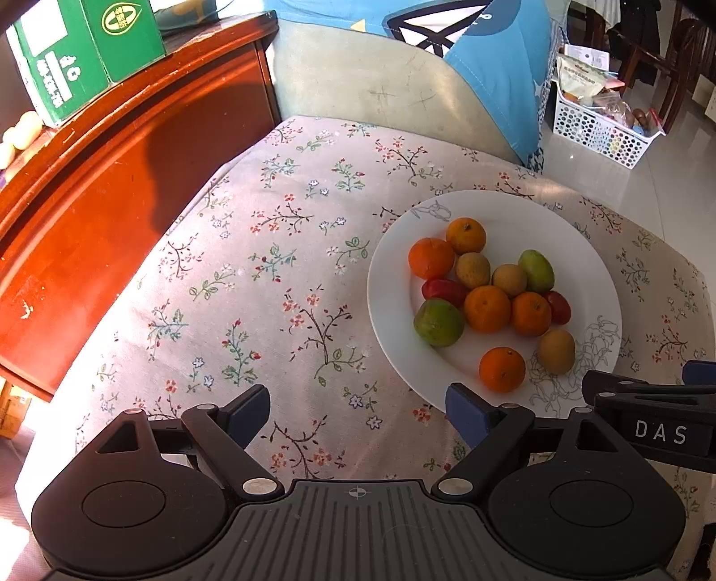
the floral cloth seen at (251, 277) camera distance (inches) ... 10.5
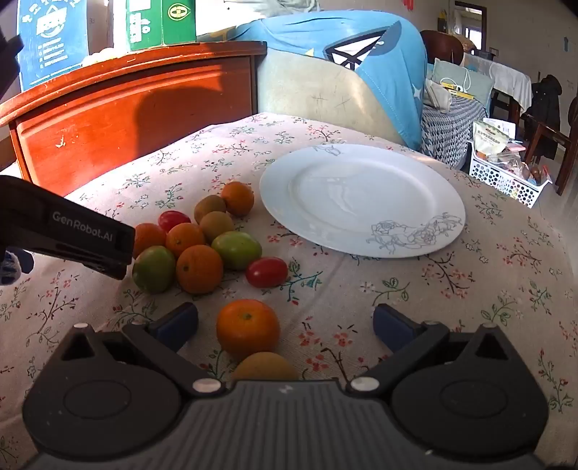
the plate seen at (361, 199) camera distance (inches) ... 9.6
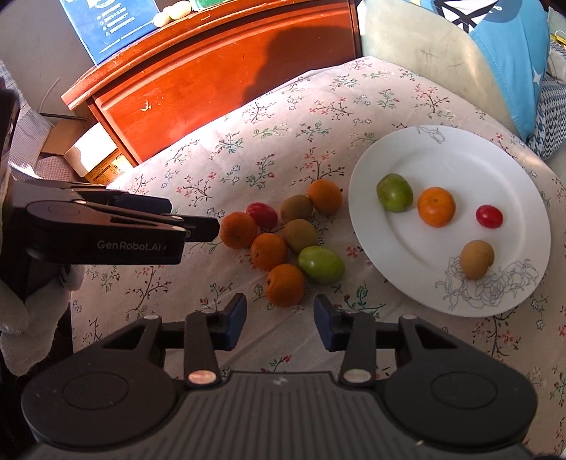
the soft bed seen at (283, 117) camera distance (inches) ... 12.9
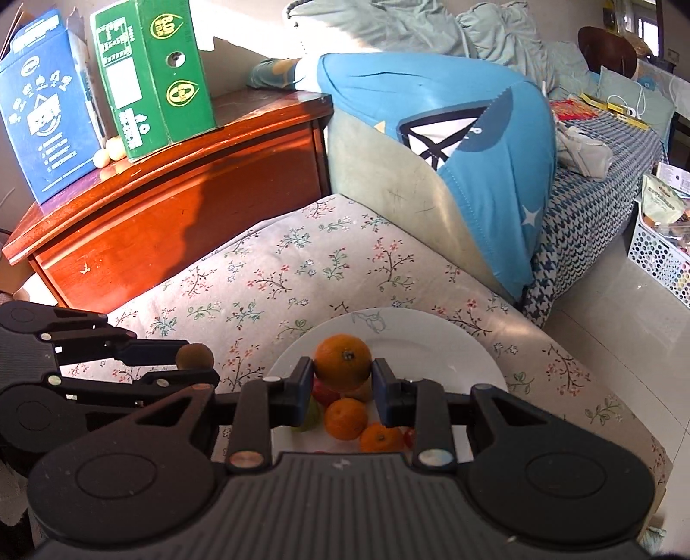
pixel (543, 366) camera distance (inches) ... 9.4
